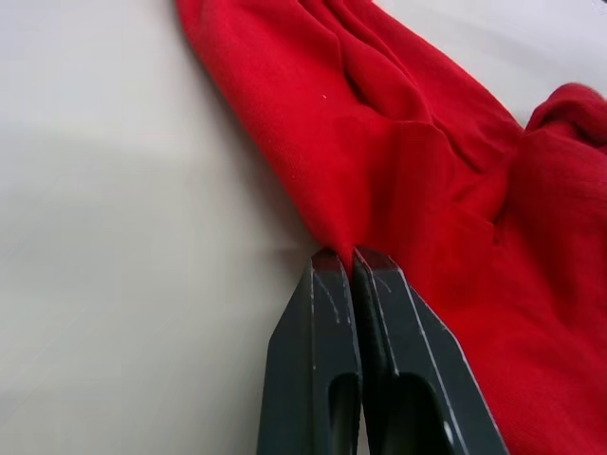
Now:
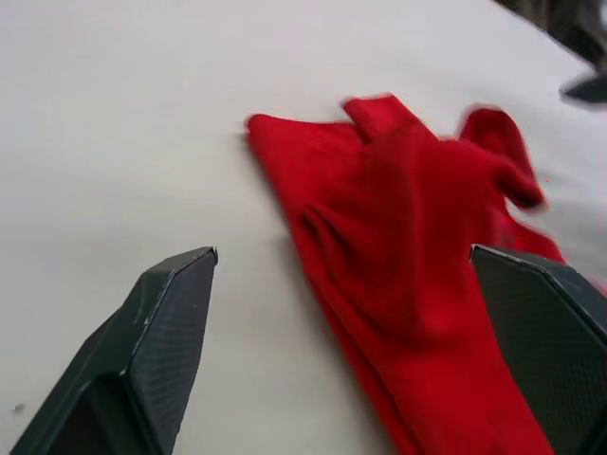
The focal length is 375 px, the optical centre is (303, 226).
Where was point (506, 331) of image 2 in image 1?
on the gripper
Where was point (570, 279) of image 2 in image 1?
on the gripper
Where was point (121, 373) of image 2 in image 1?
on the gripper
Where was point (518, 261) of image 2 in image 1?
on the gripper
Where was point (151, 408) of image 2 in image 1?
on the gripper
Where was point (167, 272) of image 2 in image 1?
on the gripper
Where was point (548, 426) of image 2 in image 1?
on the gripper
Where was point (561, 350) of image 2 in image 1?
on the gripper
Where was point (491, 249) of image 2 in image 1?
on the gripper
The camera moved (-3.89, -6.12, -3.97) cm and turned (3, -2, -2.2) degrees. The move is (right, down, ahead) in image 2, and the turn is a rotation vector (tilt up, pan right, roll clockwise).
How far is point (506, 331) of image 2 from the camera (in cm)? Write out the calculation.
In image 1: it moves with the camera, so can't triangulate
Estimated depth ≈ 8.4 cm
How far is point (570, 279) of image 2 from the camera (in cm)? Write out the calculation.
In image 1: it moves with the camera, so can't triangulate
Estimated depth ≈ 7.0 cm
